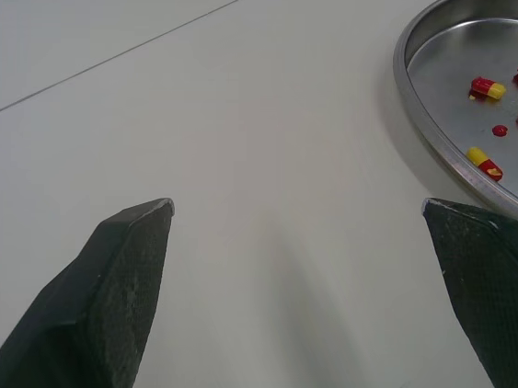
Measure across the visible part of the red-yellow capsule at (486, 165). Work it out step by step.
Actual size: about 2.0 cm
Opposite edges: (469, 148), (500, 179)
Size in the image = sqrt((500 - 469)^2 + (179 - 148)^2) = 44 px
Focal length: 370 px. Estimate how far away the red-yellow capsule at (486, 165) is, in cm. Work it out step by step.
Depth = focal length * actual size / size in the image = 370 * 2.0 / 44 = 16.8 cm
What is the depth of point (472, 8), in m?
0.222
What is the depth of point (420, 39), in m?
0.219
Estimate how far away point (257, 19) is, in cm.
29.5
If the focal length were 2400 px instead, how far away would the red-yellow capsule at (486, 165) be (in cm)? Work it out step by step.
Depth = focal length * actual size / size in the image = 2400 * 2.0 / 44 = 109.1 cm
